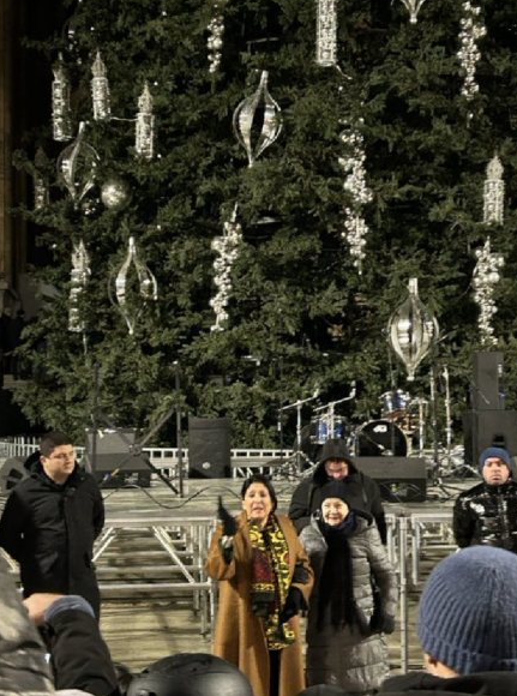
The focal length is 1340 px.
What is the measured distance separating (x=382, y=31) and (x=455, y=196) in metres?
3.20

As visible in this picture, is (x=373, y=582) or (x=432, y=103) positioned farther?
(x=432, y=103)

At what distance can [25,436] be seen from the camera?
22606mm

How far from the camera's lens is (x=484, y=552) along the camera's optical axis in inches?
96.7

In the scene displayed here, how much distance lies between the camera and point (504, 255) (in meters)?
22.2

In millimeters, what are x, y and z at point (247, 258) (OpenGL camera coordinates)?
(-181, 1497, -22376)

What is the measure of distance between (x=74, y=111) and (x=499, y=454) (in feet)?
53.4

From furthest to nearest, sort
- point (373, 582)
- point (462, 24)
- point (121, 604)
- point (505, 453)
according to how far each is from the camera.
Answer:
point (462, 24)
point (121, 604)
point (505, 453)
point (373, 582)

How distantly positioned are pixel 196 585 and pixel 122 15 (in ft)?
49.4

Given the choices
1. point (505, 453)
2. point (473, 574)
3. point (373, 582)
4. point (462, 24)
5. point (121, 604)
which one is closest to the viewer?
point (473, 574)

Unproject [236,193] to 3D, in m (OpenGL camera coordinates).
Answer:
(-0.37, 2.66, -23.06)

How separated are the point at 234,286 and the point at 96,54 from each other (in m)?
4.65

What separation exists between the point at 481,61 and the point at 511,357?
5143mm

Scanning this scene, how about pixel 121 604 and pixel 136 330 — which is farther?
pixel 136 330

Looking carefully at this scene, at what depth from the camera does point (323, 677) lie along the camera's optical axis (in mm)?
7956

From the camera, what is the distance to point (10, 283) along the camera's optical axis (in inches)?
1279

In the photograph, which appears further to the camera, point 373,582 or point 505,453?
point 505,453

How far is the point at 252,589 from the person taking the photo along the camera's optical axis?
807 centimetres

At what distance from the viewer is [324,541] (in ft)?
26.5

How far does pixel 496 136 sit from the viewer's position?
909 inches

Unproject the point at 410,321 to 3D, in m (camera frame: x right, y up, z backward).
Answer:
(2.02, 0.36, -17.71)

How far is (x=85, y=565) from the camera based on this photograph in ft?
27.5

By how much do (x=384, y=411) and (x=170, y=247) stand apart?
6.52m
